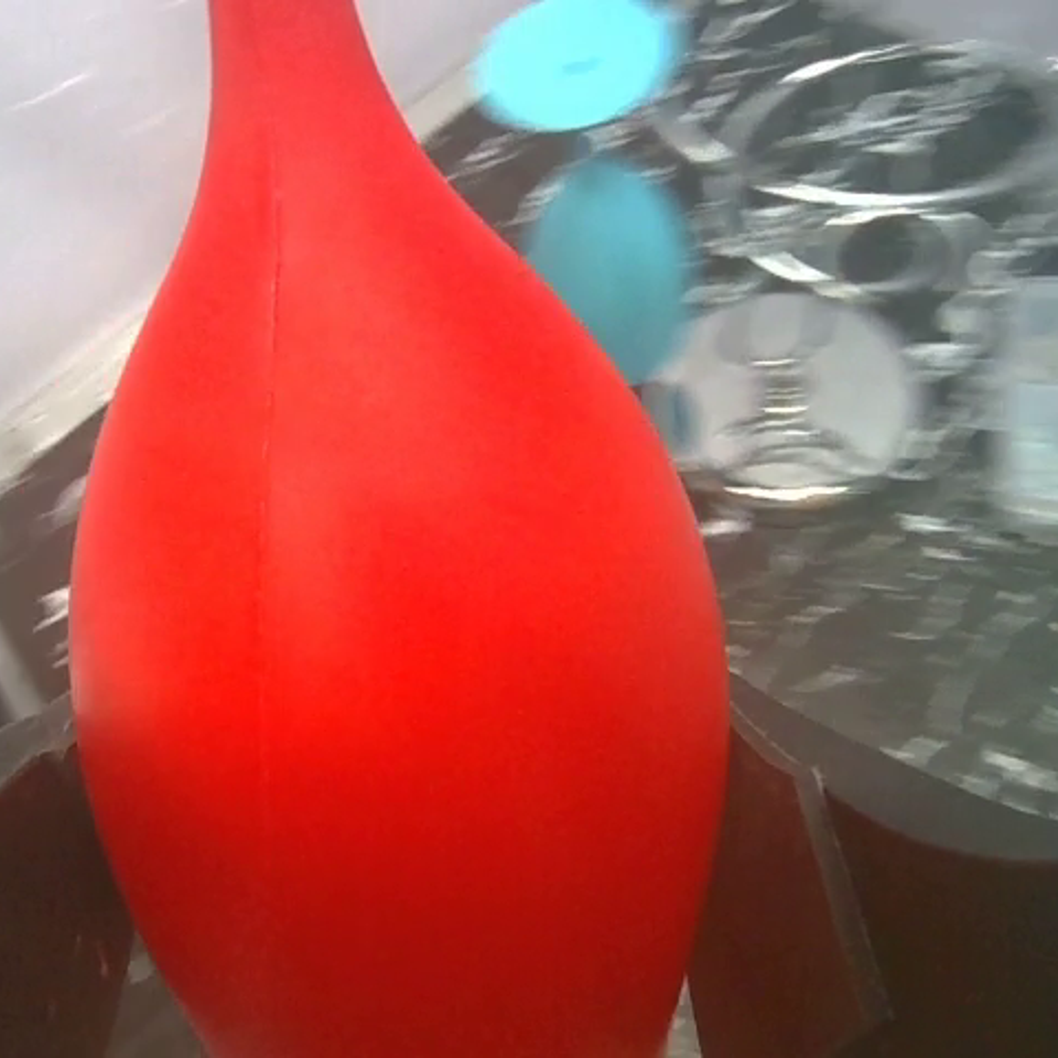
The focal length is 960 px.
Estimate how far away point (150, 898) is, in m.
0.084
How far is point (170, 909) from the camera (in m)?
0.082
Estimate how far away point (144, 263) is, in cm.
76.1
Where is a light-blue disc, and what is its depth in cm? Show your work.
Pixel: (576, 65)
Edges: (474, 66), (675, 66)
Size in pixels = 675 - 474 = 201 px
Physical size ~ 7.9 cm
Distance = focal length * physical size / size in pixels = 960 * 7.9 / 201 = 37.7 cm
